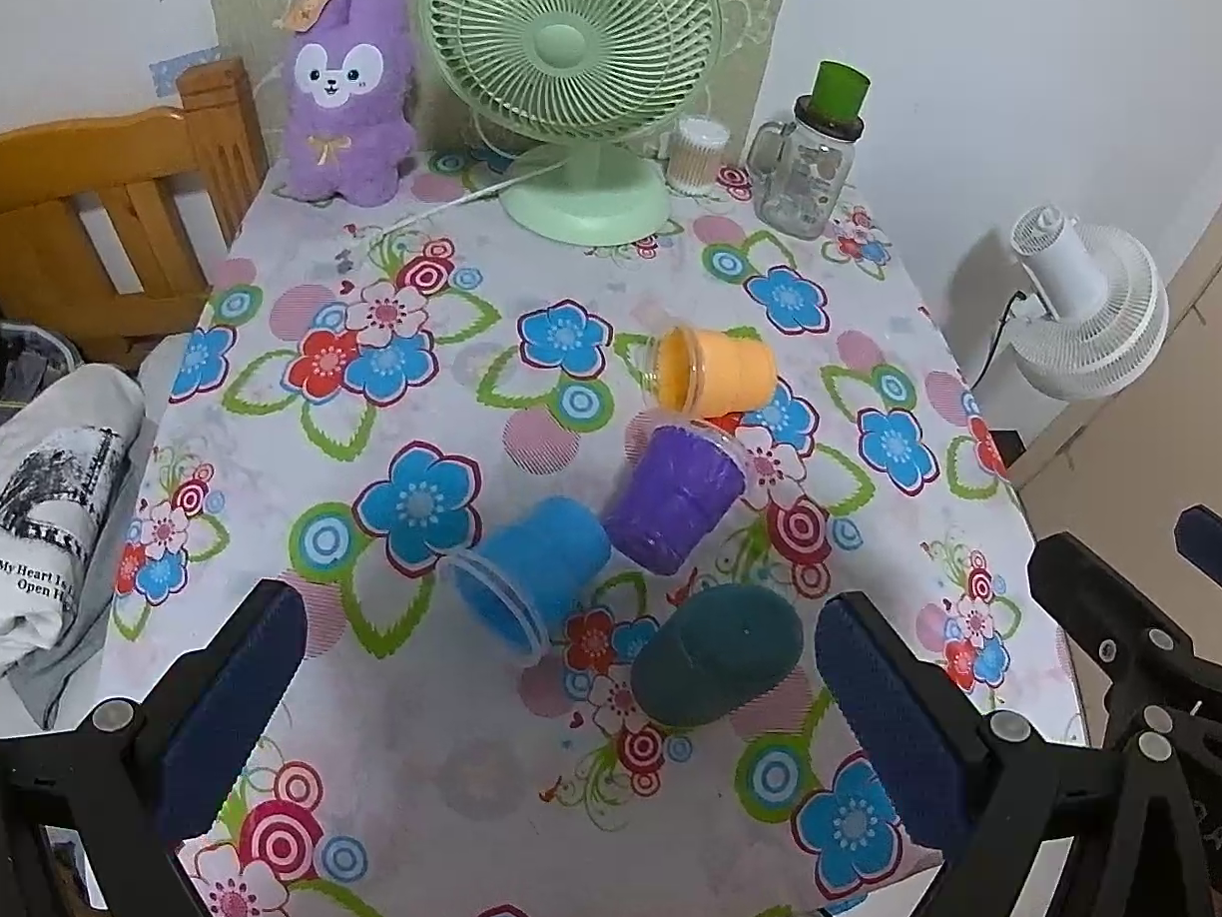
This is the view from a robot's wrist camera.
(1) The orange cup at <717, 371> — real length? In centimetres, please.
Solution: Approx. 10cm.
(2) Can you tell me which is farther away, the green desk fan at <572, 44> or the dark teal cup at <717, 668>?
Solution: The green desk fan.
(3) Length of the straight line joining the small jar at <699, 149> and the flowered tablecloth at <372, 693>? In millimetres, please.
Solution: Approx. 571mm.
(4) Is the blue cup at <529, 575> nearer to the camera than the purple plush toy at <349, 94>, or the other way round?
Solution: The blue cup.
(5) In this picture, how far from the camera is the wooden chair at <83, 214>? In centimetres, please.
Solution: Approx. 62cm.
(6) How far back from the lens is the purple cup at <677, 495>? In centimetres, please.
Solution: Approx. 35cm.
